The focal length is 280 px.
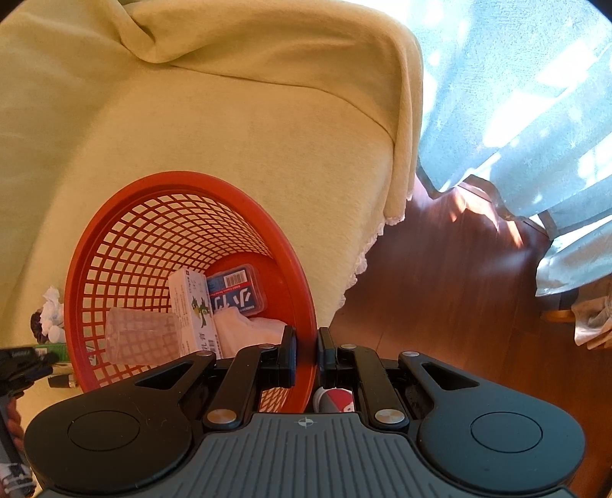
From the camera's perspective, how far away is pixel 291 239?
1.203 feet

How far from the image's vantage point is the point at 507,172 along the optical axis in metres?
0.609

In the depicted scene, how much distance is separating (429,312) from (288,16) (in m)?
0.747

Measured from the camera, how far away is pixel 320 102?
418 mm

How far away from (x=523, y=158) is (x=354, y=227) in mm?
552

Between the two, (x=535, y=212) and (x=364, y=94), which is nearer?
(x=364, y=94)

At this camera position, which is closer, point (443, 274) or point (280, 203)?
point (280, 203)

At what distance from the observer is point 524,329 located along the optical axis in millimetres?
717

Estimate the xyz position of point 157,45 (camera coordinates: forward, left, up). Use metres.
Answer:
(0.397, 0.293, 0.440)

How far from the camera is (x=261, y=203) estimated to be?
0.376 meters

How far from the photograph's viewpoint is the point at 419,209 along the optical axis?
30.89 inches

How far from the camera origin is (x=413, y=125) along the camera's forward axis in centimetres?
40.9

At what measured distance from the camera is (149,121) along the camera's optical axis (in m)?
0.414

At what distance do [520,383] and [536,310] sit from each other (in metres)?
0.252

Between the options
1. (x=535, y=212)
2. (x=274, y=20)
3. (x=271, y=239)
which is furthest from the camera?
(x=535, y=212)

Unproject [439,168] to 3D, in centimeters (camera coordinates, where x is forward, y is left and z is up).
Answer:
(63.1, -33.8, 23.7)

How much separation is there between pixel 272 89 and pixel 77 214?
401mm

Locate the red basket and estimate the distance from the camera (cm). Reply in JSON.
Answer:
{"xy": [115, 244], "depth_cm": 18.6}
